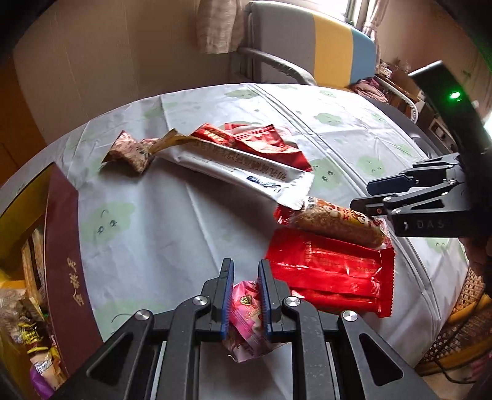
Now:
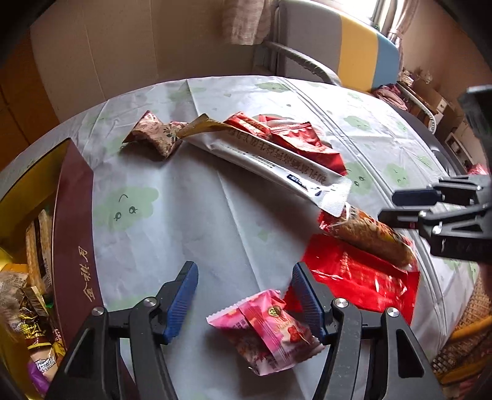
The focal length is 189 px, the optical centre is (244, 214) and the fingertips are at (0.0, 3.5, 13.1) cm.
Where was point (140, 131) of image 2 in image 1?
[115, 151]
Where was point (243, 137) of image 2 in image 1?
[206, 146]
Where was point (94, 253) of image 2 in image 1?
[82, 264]
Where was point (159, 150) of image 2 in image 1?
[134, 167]
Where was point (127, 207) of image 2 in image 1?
[108, 221]
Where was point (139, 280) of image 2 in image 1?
[121, 286]
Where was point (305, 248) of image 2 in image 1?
[269, 244]
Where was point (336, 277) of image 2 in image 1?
[301, 267]
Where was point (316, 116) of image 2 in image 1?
[284, 117]
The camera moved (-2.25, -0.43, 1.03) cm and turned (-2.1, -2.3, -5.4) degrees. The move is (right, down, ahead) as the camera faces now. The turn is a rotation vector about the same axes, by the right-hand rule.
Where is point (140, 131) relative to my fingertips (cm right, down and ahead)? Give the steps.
Match in image 1: (115, 151)
Lens distortion: too large to triangulate
Depth by eye ≈ 16.3 cm
Right of the camera ≈ -11.0 cm
Down from the camera ≈ -8.8 cm
From the fingertips = (right, down, depth) - fingertips = (-11.0, -8.8, 16.3) - (0.0, 3.5, 13.1) = (-11.0, -12.3, 3.2) cm
Would closing now pinch that exact spot? no
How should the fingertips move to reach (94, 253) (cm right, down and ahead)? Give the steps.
Match in image 1: (82, 264)
Lens distortion: too large to triangulate
Depth by eye ≈ 11.9 cm
Right of the camera ≈ -12.5 cm
Down from the camera ≈ 3.2 cm
From the fingertips = (right, down, depth) - fingertips = (-12.5, 3.2, 11.9) - (0.0, 3.5, 13.1) = (-12.5, -0.3, -1.2) cm
Would closing now pinch that exact spot? no
